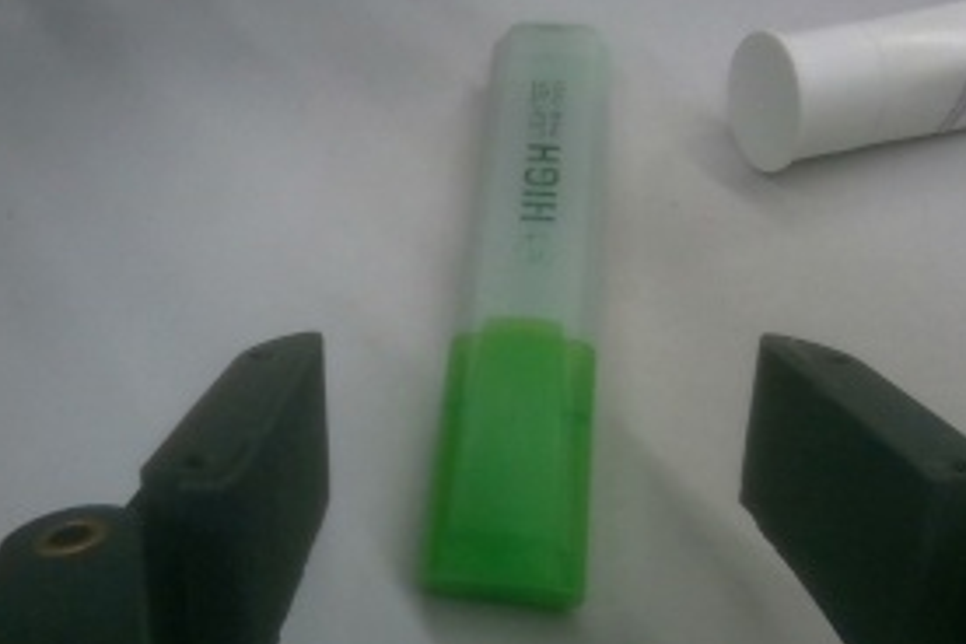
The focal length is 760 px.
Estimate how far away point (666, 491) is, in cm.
12.1
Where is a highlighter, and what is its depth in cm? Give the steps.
Pixel: (533, 208)
Opposite edges: (463, 309), (592, 321)
Size in pixels = √((592 − 463)² + (321 − 309)²) = 130 px
True size ≈ 2.1 cm
Distance = focal length × true size ÷ size in pixels = 760 × 2.1 ÷ 130 = 12.3 cm
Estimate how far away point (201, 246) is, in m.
0.153
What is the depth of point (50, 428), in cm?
13.3
